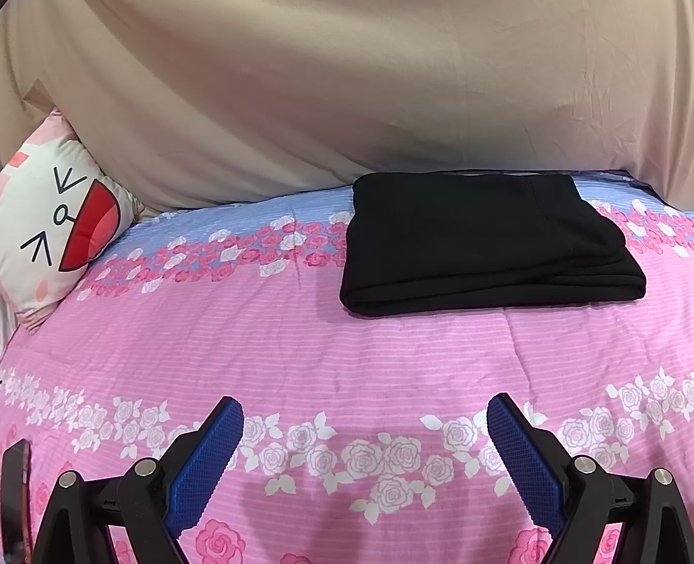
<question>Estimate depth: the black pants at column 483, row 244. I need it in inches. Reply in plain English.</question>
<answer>The depth is 10.0 inches.</answer>
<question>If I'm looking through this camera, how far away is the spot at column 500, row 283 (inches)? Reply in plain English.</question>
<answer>Around 9.5 inches.</answer>
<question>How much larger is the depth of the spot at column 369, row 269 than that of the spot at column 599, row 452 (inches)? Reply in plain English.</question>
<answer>Looks like 4.9 inches.</answer>
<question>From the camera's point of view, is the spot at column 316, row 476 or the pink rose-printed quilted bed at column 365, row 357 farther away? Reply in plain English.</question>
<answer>That would be the pink rose-printed quilted bed at column 365, row 357.</answer>
